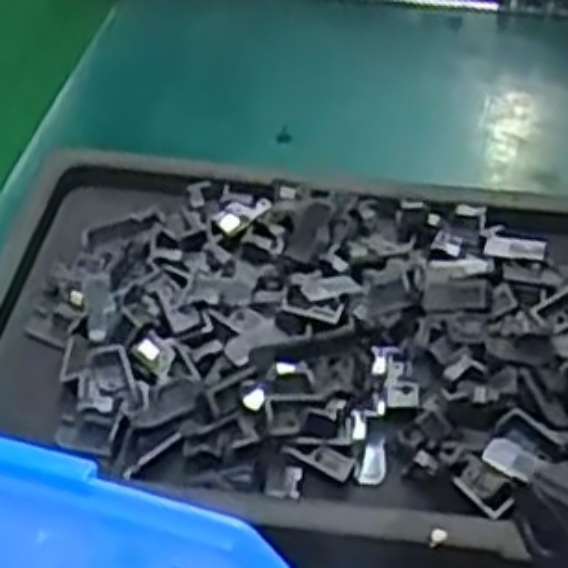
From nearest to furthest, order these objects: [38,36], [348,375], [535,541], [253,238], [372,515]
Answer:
[535,541] → [372,515] → [348,375] → [253,238] → [38,36]

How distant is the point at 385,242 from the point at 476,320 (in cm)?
4.9

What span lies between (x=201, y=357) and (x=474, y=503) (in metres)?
0.101

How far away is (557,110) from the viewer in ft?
1.648

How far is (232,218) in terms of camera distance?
1.317ft

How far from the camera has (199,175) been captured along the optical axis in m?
0.422

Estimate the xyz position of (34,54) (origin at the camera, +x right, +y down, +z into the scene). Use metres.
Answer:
(-0.116, -0.106, 0.533)

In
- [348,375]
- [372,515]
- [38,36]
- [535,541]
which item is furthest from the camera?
[38,36]

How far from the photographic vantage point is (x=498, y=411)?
1.136 feet

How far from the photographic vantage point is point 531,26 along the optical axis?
548 millimetres

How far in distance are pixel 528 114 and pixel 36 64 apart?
0.228m

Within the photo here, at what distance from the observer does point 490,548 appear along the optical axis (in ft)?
1.020

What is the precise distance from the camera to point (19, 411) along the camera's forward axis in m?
0.368

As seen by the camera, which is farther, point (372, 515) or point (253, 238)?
point (253, 238)

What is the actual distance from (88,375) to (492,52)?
30.5 centimetres

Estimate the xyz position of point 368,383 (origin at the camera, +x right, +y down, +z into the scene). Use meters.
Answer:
(0.027, 0.032, 0.359)

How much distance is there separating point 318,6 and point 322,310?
22.6cm

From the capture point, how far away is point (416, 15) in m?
0.552

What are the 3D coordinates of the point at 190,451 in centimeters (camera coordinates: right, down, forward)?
(-2.9, 5.2, 34.1)

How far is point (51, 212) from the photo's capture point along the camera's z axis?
0.412 m

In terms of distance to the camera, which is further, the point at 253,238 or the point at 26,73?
the point at 26,73

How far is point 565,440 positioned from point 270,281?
0.377ft
